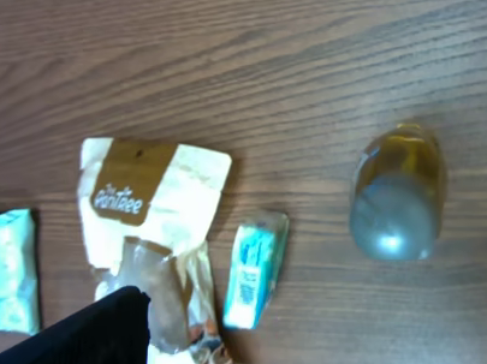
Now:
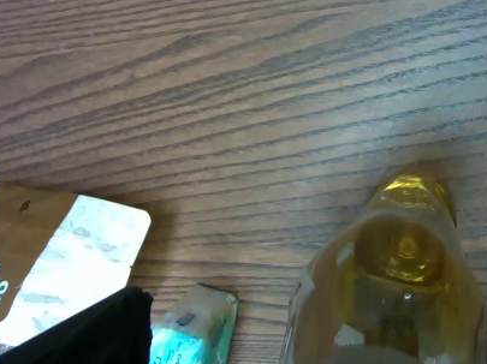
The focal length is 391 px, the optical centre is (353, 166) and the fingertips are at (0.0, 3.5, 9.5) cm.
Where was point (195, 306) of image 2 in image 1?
[264, 218]
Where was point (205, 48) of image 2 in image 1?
[262, 39]
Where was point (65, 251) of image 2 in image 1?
[176, 181]
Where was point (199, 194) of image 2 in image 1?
[259, 143]
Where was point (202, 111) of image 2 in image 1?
[260, 84]
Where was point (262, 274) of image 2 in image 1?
[306, 199]
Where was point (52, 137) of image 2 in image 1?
[148, 106]
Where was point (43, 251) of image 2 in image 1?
[162, 181]
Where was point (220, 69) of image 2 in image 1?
[274, 54]
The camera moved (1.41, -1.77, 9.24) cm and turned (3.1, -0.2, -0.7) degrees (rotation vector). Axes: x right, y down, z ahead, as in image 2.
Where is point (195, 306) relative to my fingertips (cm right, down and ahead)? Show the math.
In image 1: (264, 218)
Lens distortion: small
Corrected for the turn = (264, 218) rotated by (-3.1, 0.2, 0.7) degrees = (264, 239)
Disparity in x = 264 - 195 = 69 px
Pixels from centre = 264 - 353 = -89 px
Depth = (focal length * move right - pixels from centre * move ahead) / disparity = (391 * 1.41 - (-89) * 9.24) / 69 = (551.31 - (-822.36)) / 69 = 1373.67 / 69 = 19.9 cm
Right of the camera = (x - centre x) * depth / focal length = (195 - 353) * 19.9 / 391 = -8.0 cm
Down from the camera = (y - centre y) * depth / focal length = (306 - 166) * 19.9 / 391 = 7.1 cm
From the fingertips = (right, down, depth) - fingertips = (-8.0, 7.1, 19.9) - (0.0, 3.5, 9.5) = (-8.0, 3.6, 10.4) cm
Between the fingers? no
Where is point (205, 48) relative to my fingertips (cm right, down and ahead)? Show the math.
In image 1: (262, 39)
Lens distortion: small
Corrected for the turn = (262, 39) rotated by (-3.1, 0.2, 0.7) degrees = (266, 61)
Disparity in x = 266 - 205 = 61 px
Pixels from centre = 266 - 353 = -87 px
Depth = (focal length * move right - pixels from centre * move ahead) / disparity = (391 * 1.41 - (-87) * 9.24) / 61 = (551.31 - (-803.88)) / 61 = 1355.19 / 61 = 22.2 cm
Right of the camera = (x - centre x) * depth / focal length = (205 - 353) * 22.2 / 391 = -8.4 cm
Down from the camera = (y - centre y) * depth / focal length = (48 - 166) * 22.2 / 391 = -6.7 cm
From the fingertips = (right, down, depth) - fingertips = (-8.4, -6.7, 22.2) - (0.0, 3.5, 9.5) = (-8.4, -10.2, 12.7) cm
Between the fingers? no
